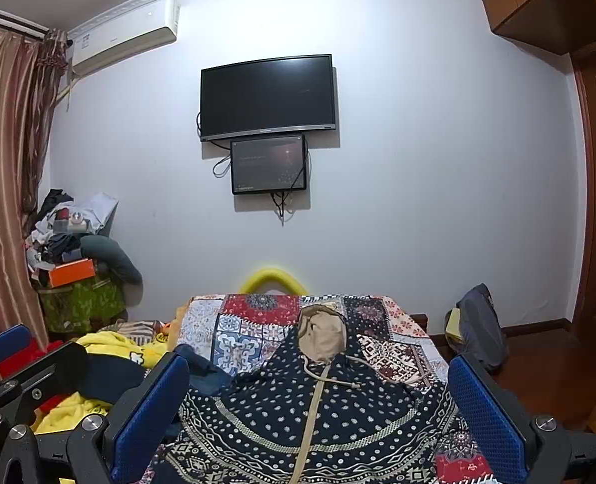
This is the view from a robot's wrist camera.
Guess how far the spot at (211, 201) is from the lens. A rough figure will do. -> The distance from the camera to the spot at (211, 201) comes out to 1.7 metres.
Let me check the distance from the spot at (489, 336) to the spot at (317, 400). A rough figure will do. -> A string stretched from the spot at (489, 336) to the spot at (317, 400) would measure 1.3 metres.
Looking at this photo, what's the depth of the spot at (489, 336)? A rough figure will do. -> The spot at (489, 336) is at a depth of 1.4 metres.
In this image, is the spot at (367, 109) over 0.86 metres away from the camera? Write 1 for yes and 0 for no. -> 1
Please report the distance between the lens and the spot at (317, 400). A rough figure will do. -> The camera sees the spot at (317, 400) at a depth of 0.5 metres.
